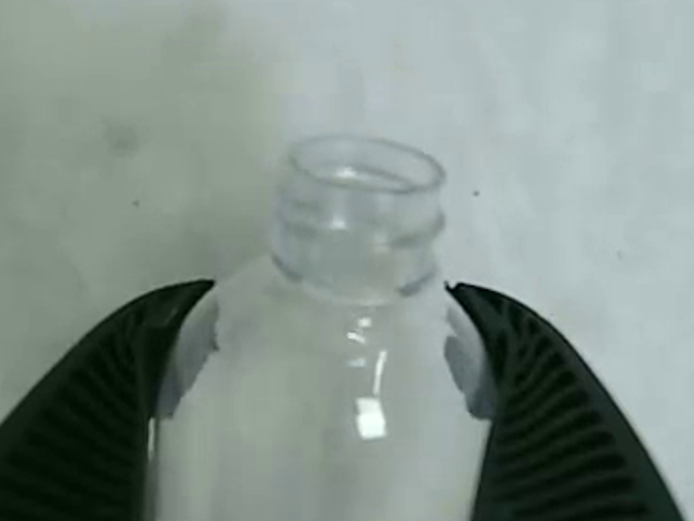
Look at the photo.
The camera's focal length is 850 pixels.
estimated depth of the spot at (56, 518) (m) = 0.09
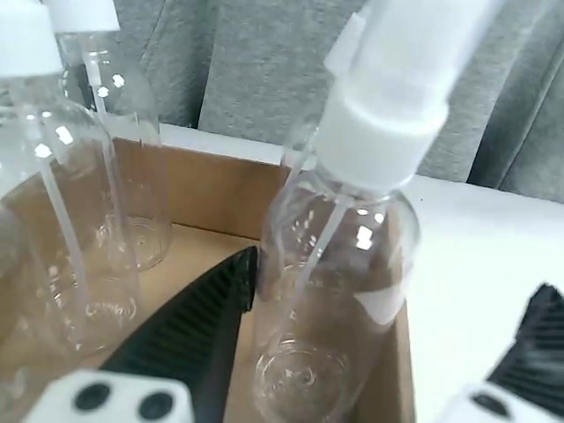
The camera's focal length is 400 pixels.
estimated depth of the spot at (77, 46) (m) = 0.14
